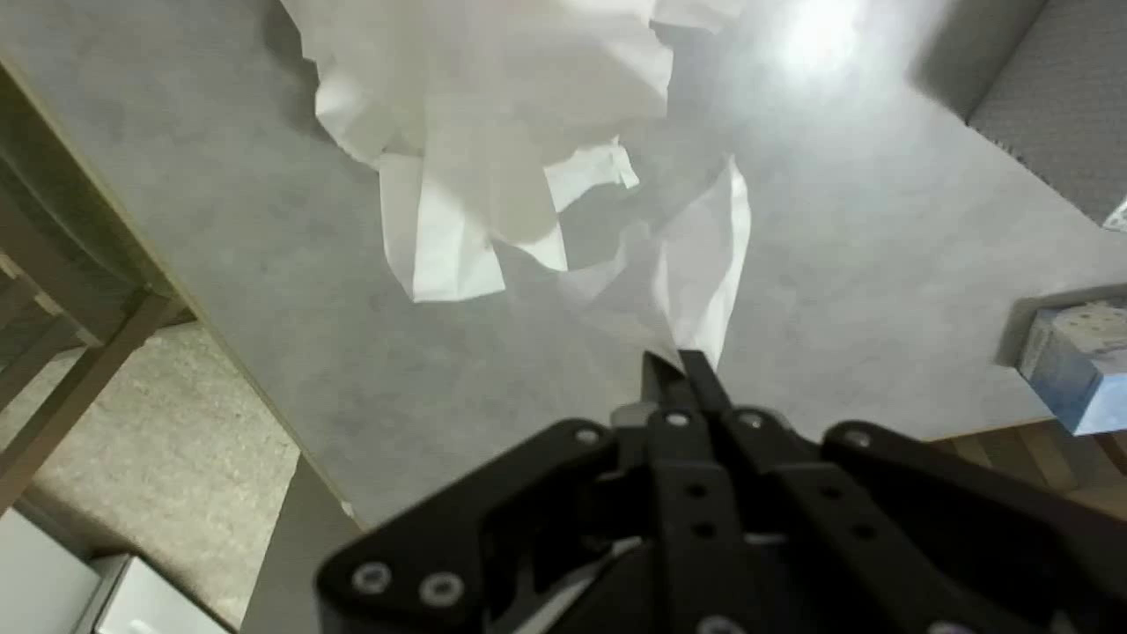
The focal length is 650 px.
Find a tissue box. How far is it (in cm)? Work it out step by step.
Position in the image: (1074, 357)
Endpoints: (1072, 306), (1072, 432)
Span in the image = 432 - 306 = 126 px
Real span ≈ 10.2 cm
Depth = focal length * real span / span in the image = 650 * 10.2 / 126 = 52.6 cm
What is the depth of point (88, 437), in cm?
188.9
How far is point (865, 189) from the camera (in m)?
0.465
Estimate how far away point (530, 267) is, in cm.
50.7
